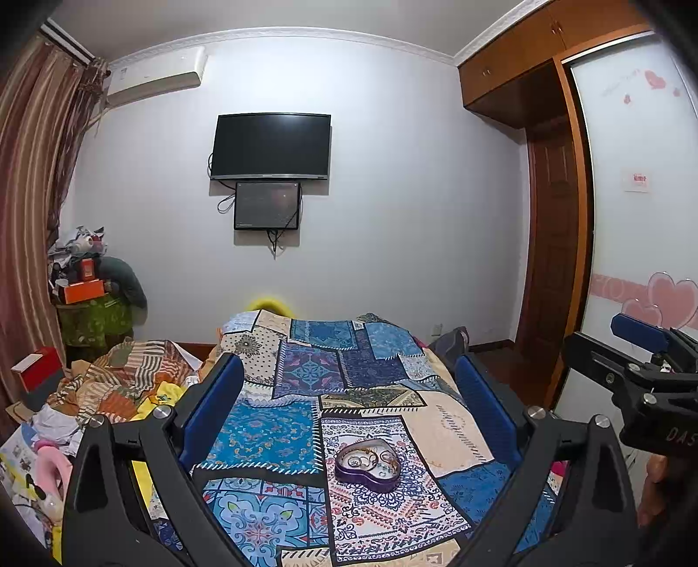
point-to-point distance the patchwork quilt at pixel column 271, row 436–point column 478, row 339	2.08 metres.
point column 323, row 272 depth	1.69 metres.
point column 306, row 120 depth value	1.43 metres.
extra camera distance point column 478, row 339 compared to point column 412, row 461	1.70 metres.
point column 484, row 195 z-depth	1.84 metres.
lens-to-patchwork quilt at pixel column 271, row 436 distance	0.42 metres.
